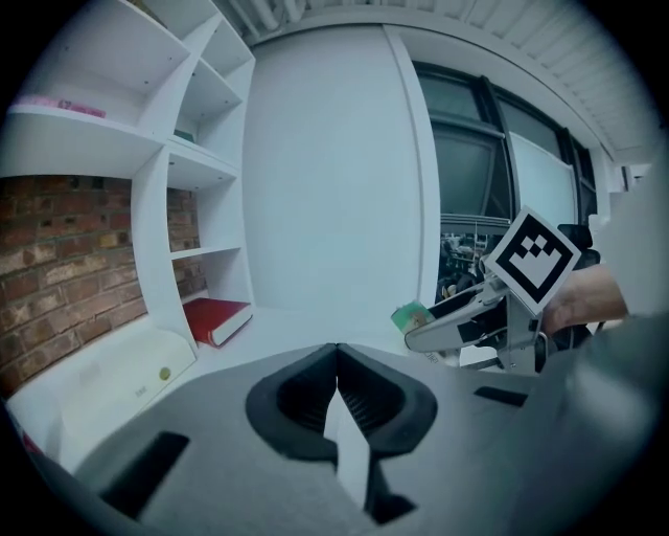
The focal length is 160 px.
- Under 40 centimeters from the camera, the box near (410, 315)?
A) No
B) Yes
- B
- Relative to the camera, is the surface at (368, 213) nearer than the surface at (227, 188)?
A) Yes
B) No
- B
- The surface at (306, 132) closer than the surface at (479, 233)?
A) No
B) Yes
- B
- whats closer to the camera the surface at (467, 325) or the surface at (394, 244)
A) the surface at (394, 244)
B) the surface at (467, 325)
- B
